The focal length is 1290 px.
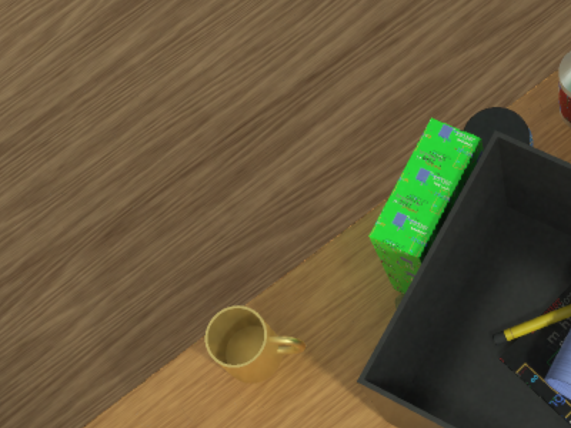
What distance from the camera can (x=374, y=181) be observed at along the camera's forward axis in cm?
247.3

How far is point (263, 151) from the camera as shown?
100.11 inches

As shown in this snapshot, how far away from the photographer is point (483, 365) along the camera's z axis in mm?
1481

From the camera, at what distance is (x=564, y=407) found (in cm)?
143.7

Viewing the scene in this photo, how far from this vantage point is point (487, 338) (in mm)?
1490

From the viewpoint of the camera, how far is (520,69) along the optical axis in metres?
2.488

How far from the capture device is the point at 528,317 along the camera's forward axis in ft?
4.884

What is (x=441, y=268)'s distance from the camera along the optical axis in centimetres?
137.5

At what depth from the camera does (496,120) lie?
1477 mm
